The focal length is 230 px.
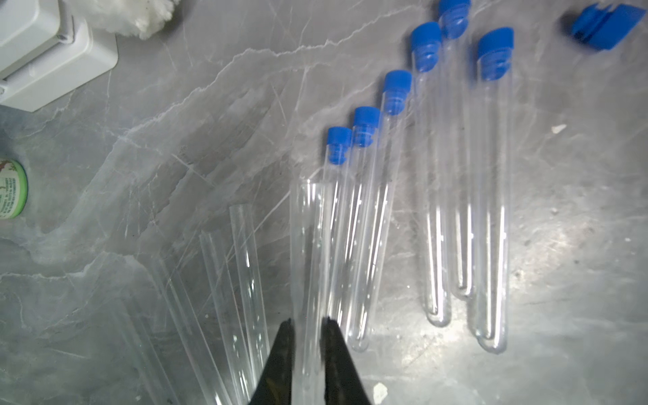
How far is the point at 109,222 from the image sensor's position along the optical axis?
0.209 meters

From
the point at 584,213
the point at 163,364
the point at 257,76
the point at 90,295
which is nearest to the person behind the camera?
the point at 584,213

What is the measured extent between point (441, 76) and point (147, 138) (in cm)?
23.1

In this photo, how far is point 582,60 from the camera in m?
0.117

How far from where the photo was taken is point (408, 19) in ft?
0.462

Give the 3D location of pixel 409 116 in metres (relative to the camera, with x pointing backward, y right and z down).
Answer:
(-0.140, 0.057, -0.050)

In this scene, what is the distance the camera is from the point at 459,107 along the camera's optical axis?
13.3 cm

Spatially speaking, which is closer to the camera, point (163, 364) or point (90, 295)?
point (163, 364)

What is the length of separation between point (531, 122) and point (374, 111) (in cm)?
8.4

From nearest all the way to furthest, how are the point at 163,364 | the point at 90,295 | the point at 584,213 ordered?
the point at 584,213, the point at 163,364, the point at 90,295

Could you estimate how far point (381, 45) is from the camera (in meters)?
0.145

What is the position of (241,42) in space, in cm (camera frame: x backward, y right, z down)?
(-17.3, -5.8, -11.5)

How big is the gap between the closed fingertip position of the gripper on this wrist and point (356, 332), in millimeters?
65

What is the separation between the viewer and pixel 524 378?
0.405 ft

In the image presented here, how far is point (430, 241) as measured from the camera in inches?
5.36

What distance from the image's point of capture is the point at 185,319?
185mm

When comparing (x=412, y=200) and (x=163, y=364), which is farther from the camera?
(x=163, y=364)

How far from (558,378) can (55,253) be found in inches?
16.23

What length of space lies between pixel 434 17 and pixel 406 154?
0.079 metres

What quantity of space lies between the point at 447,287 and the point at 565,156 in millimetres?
89

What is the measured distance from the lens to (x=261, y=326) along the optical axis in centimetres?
16.6

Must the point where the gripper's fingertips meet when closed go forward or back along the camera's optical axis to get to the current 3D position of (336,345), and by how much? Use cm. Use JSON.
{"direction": "back", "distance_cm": 1.8}

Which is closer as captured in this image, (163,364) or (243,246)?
(243,246)

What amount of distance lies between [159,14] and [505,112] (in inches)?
8.86

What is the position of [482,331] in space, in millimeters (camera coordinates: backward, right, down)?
(-129, 94, 69)

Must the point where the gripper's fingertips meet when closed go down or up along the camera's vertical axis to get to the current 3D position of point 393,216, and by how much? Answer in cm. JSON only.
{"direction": "up", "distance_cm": 4.2}

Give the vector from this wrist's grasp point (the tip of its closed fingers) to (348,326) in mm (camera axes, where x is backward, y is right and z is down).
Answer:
(-53, 20, 26)
